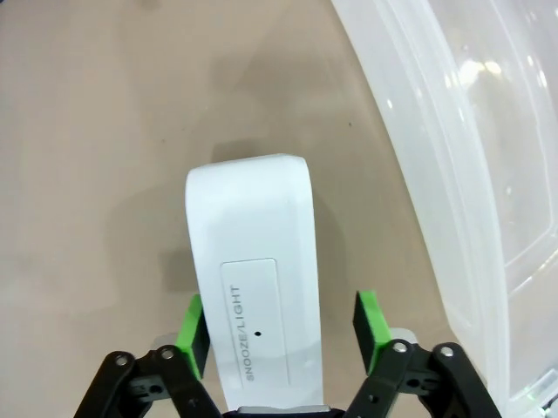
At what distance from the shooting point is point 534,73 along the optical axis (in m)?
0.184

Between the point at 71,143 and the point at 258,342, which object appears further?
the point at 71,143

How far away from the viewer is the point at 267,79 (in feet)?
0.560

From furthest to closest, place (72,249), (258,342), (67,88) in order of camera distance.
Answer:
(72,249) → (67,88) → (258,342)

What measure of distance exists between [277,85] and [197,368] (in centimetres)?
15.0

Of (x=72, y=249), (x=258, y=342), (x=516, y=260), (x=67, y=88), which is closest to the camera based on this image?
(x=258, y=342)

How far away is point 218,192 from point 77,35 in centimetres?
15.6

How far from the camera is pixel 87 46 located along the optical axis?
0.501ft

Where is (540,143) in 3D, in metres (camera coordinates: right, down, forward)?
(0.217, -0.061, 0.196)

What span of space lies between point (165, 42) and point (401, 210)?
0.180 meters

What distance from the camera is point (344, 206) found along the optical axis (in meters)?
0.191

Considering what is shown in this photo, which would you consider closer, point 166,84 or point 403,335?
point 403,335

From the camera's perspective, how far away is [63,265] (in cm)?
18.1

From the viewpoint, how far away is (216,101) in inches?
6.72

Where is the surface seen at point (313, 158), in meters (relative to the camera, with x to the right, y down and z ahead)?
(0.020, -0.034, 0.183)

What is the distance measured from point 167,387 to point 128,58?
0.174 metres

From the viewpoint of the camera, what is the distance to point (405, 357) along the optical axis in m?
0.092

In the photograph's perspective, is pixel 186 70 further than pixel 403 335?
Yes

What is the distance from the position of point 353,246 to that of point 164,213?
0.389 feet

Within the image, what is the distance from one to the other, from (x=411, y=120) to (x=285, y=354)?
6.05 inches

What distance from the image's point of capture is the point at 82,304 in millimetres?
188

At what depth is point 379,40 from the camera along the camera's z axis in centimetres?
17.0

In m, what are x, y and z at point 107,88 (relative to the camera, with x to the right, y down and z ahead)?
(-0.103, -0.077, 0.161)
